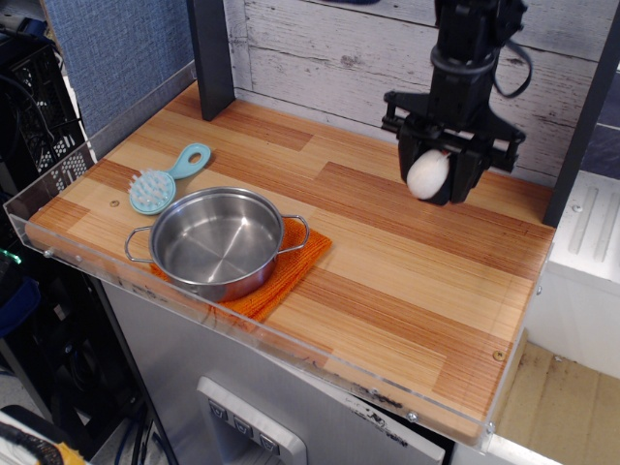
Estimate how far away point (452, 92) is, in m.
0.387
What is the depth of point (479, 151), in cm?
40.3
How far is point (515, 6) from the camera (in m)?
0.354
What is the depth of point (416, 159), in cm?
44.1
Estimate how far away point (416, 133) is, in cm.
42.5
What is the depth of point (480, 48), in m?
0.361
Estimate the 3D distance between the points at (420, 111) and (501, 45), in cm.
7.1
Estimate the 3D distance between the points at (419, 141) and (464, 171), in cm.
3.9
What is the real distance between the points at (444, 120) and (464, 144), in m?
0.025
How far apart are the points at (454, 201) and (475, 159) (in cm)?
4.4
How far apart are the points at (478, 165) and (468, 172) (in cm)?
1.1
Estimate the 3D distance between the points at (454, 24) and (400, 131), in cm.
9.1
